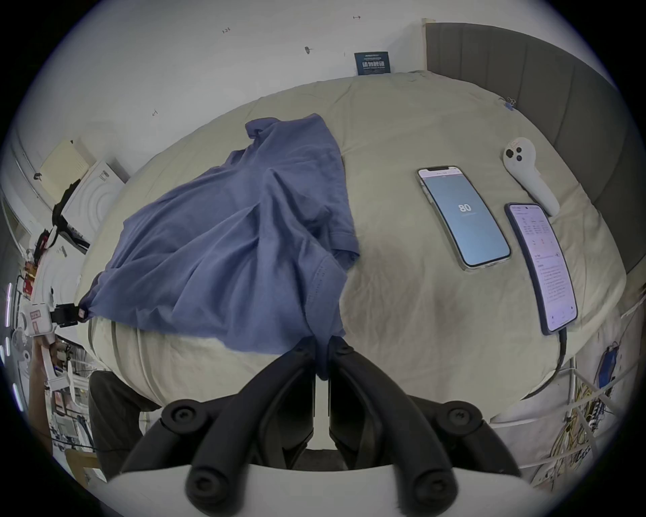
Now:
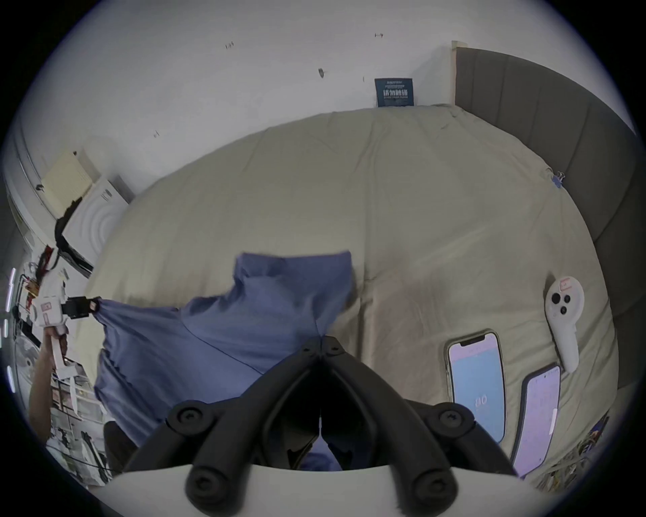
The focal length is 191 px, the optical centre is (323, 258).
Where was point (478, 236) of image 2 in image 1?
[431, 123]
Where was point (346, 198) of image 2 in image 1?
[329, 115]
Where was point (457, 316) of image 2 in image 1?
[420, 156]
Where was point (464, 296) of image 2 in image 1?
[423, 148]
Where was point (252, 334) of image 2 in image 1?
[257, 181]
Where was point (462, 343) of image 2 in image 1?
[429, 169]
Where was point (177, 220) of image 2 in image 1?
[184, 162]
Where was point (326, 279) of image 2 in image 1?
[315, 142]
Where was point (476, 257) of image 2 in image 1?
[430, 131]
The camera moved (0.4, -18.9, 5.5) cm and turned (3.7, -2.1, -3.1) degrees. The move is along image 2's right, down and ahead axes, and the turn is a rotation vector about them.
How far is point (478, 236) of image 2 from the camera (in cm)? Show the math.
In image 1: (431, 123)
Lens distortion: too large to triangulate
Depth by eye ≈ 21.0 cm
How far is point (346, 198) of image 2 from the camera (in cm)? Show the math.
In image 1: (329, 115)
Lens distortion: too large to triangulate
Depth by eye ≈ 30.6 cm
